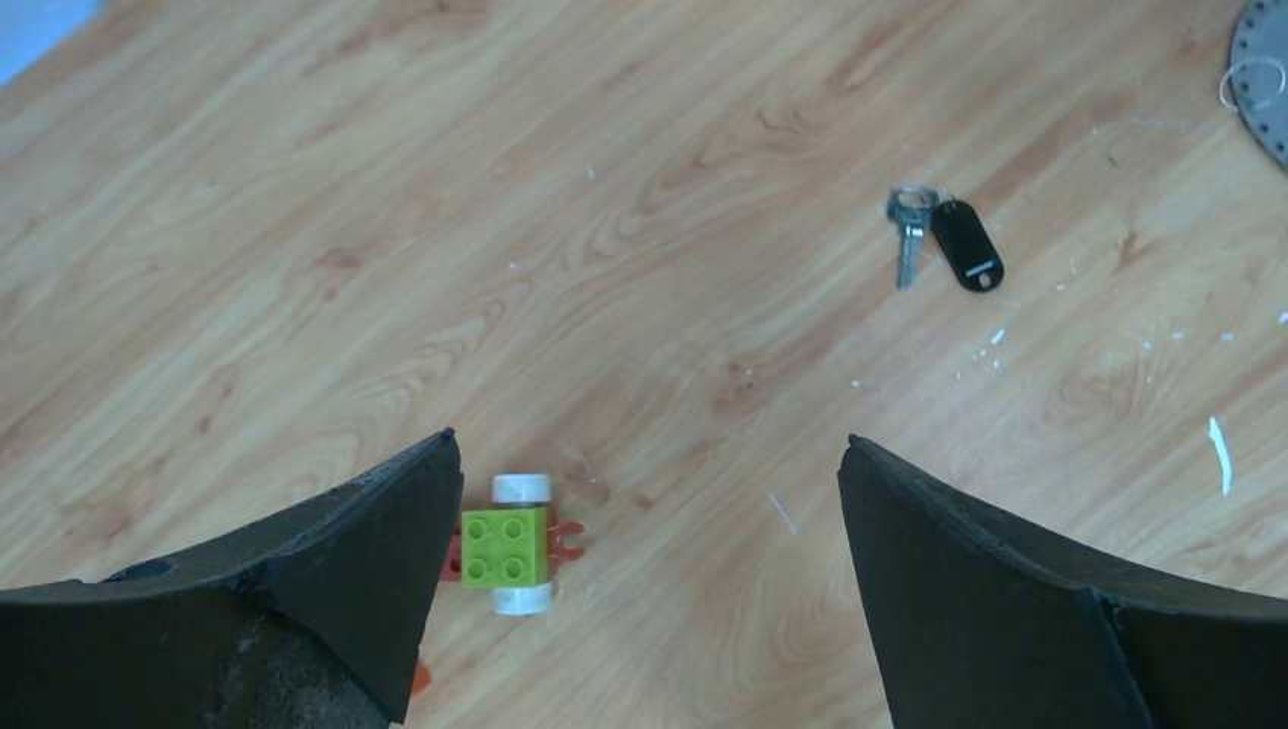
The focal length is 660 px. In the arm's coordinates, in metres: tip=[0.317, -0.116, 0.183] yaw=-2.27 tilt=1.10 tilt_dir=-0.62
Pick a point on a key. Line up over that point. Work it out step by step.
Key: at (910, 205)
Spot straight below the gripper: (705, 479)
Gap right in the picture ≈ 0.103 m
Gap up in the picture ≈ 0.134 m
Picture right, in the arm's axes = (cos(yaw), sin(yaw)) = (cos(-2.27), sin(-2.27)) = (-0.644, -0.765)
Picture up, in the arm's axes = (-sin(yaw), cos(yaw)) = (0.765, -0.644)
Move = gap right · picture right + gap up · picture up = 0.103 · (-0.644, -0.765) + 0.134 · (0.765, -0.644) = (0.036, -0.165) m
Target = tip + move = (0.317, -0.116) + (0.036, -0.165) = (0.353, -0.281) m
Distance to move = √(0.036² + (-0.165)²) = 0.169 m
Lined up to begin with (within 0.02 m)? 0.169 ≥ 0.02, so no
